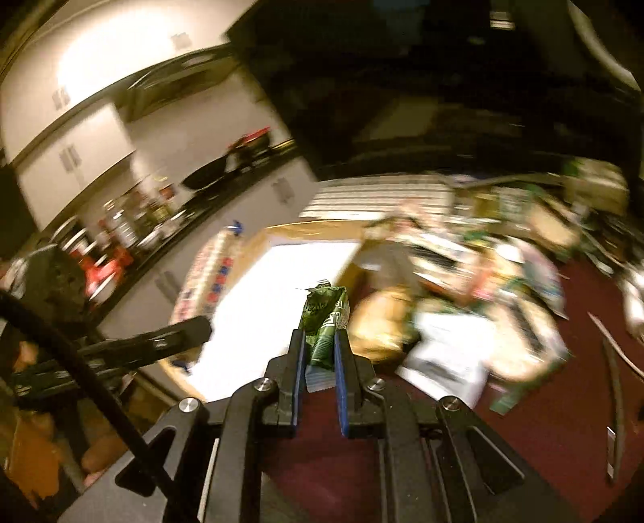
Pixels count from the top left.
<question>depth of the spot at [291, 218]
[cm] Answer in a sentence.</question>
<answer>The spot at [291, 218] sits about 131.6 cm away.</answer>
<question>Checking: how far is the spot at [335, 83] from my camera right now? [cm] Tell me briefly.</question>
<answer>About 32.6 cm from the camera.</answer>
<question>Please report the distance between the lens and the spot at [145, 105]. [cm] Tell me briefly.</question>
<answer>Depth: 89.9 cm.</answer>
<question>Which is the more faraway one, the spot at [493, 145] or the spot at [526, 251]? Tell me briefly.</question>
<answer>The spot at [493, 145], I'd say.</answer>
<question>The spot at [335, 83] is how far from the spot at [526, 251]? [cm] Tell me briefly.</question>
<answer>37.3 cm</answer>
